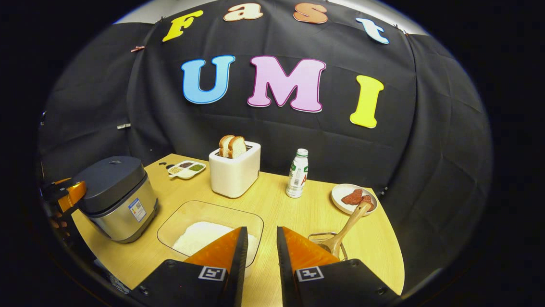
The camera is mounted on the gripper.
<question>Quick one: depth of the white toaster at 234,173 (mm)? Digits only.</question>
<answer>474</answer>
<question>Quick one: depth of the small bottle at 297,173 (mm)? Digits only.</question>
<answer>520</answer>
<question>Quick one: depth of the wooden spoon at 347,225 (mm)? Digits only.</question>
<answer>253</answer>
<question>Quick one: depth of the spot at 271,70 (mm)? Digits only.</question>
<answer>639</answer>
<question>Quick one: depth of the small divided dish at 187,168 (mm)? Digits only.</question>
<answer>631</answer>
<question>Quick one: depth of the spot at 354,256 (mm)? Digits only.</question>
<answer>273</answer>
